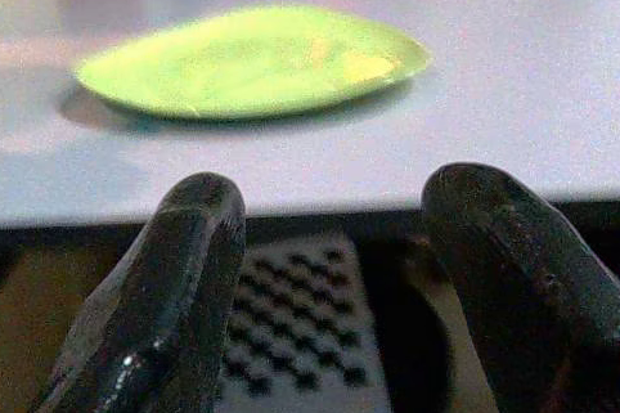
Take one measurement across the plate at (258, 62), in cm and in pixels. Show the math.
Physical span ≈ 20.4 cm
Opposite edges: (87, 87), (413, 40)
Span in the image = √((413 - 87)² + (87 - 40)²) = 329 px
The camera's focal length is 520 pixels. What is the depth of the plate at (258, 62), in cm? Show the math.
Depth = focal length × physical span / span in the image = 520 × 20.4 / 329 = 32.2 cm
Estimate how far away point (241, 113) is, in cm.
27.2
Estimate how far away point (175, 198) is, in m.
0.09
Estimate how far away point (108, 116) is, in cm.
29.5
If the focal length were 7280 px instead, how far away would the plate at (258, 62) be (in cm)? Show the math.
Depth = focal length × physical span / span in the image = 7280 × 20.4 / 329 = 451.4 cm
